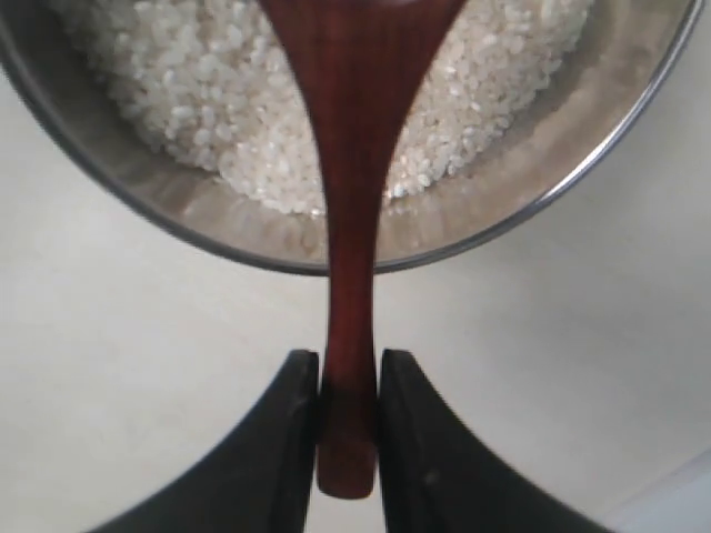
(1) rice visible?
Solution: Yes
(2) Where in the image do you see the spoon, and how far from the camera (in centimeters)? It may not be in the frame, in which case answer can't see it.
Solution: <350, 200>, 8.6 cm
